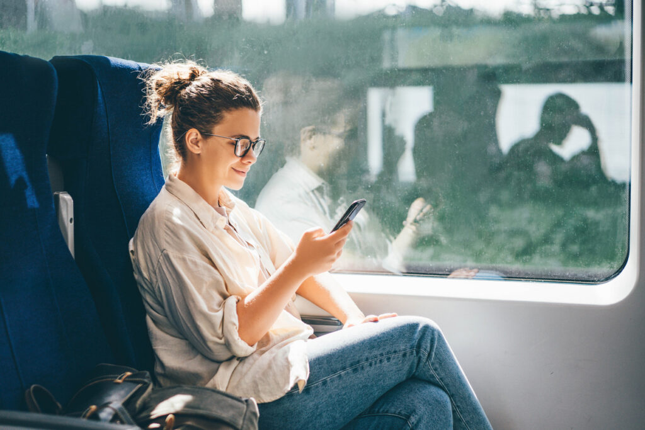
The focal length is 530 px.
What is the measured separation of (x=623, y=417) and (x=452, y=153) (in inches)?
40.1

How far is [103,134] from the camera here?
136cm

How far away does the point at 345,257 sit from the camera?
2.01 meters

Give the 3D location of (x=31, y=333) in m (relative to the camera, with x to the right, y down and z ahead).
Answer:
(-0.62, 0.25, 1.13)

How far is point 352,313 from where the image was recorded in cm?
170

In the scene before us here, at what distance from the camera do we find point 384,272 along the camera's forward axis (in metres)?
1.98

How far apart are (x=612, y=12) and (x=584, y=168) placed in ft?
1.64

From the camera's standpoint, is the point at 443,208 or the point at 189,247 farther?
the point at 443,208

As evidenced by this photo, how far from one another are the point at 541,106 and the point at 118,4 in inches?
63.8

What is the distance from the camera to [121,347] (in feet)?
4.39

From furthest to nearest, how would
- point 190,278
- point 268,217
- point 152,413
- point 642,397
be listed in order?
point 268,217 > point 642,397 > point 190,278 > point 152,413

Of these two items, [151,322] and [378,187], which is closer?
[151,322]

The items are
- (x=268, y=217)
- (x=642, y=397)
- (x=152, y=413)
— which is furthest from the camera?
(x=268, y=217)

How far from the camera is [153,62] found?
2.06 m

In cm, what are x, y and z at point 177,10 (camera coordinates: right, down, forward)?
(-55, -78, 204)

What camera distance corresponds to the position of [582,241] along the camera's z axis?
180 cm

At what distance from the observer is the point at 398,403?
4.56 feet

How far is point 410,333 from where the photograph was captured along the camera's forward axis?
1469 millimetres

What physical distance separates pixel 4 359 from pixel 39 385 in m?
0.09

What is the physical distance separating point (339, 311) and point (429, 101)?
2.58 feet

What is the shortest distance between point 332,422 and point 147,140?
36.1 inches

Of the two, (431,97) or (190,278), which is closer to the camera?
(190,278)

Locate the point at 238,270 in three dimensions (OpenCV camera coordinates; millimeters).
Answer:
(-221, 146, 1400)
